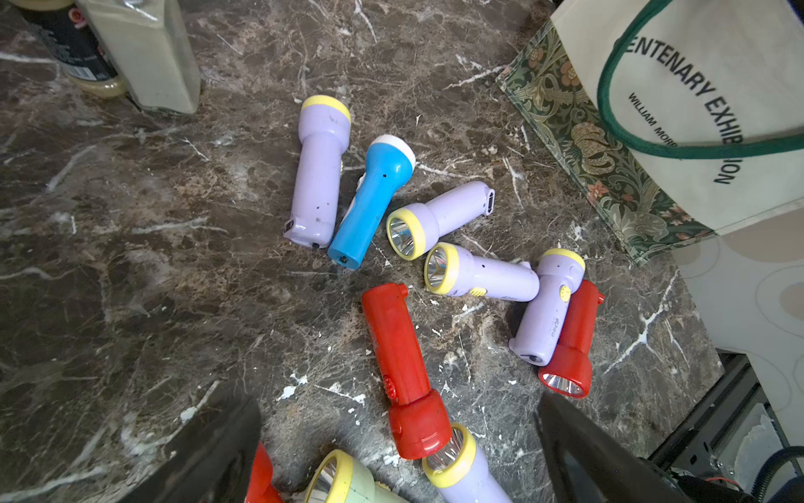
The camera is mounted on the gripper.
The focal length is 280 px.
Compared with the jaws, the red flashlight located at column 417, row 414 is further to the right in the image.
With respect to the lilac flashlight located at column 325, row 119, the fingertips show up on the right side of the frame.
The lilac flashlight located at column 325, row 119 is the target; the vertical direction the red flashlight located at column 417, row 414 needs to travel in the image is up.
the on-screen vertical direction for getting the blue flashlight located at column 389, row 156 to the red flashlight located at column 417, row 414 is down
